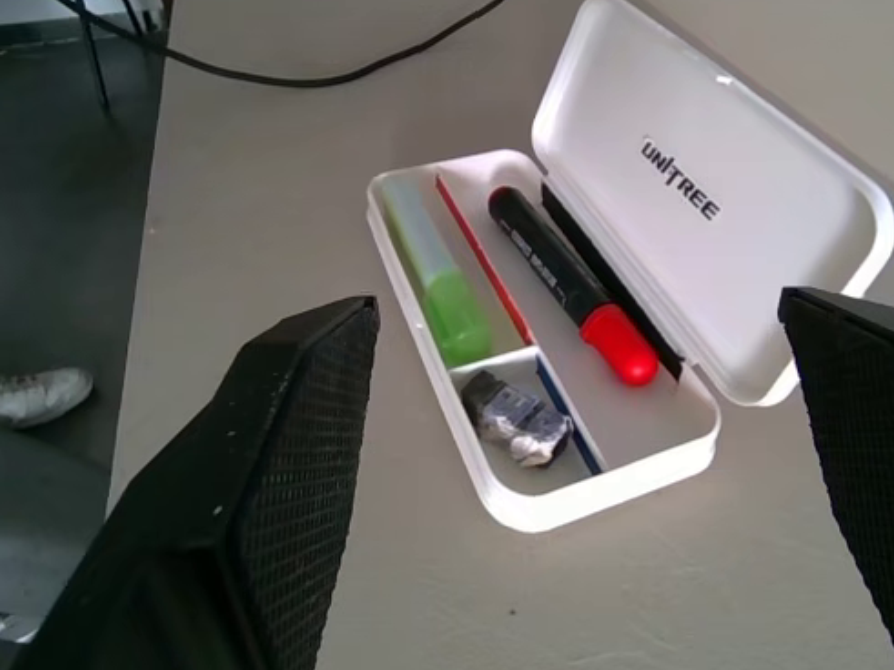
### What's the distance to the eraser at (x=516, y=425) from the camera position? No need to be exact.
25 centimeters

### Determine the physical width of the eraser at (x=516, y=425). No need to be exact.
2 centimeters

